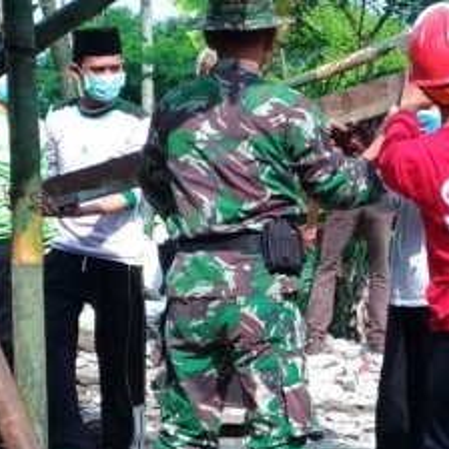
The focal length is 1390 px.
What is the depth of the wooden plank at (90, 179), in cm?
467.2
